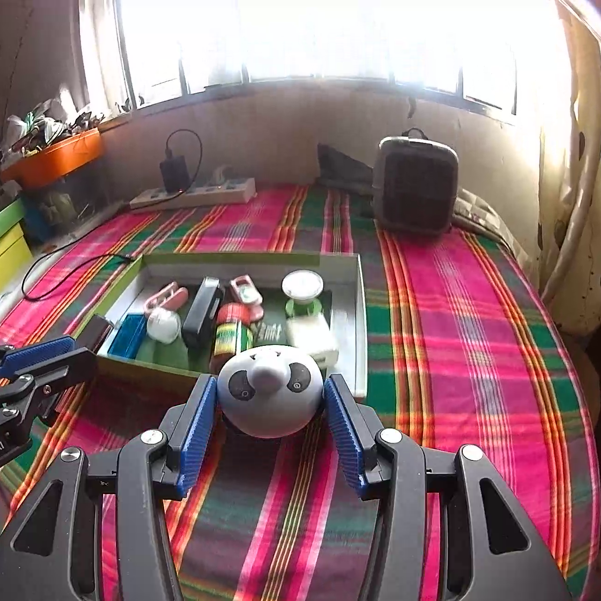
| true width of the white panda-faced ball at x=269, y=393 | 4 cm. |
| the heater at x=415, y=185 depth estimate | 31 cm. |
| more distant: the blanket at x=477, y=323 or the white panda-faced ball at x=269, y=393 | The blanket. |
